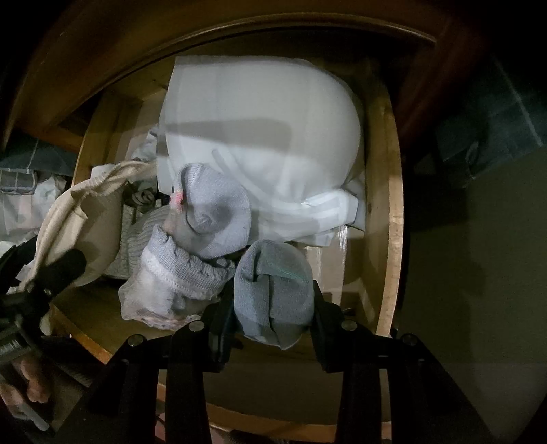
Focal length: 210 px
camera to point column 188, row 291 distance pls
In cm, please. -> Its depth is about 11.9 centimetres.
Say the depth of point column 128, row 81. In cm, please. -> Its depth is about 19.3 centimetres.
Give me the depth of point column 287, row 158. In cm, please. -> Somewhere near 11.8 centimetres.
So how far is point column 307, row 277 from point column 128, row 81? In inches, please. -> ~13.6 inches
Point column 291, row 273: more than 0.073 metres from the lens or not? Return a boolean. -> True
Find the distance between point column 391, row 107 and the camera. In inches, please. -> The depth is 4.9 inches.
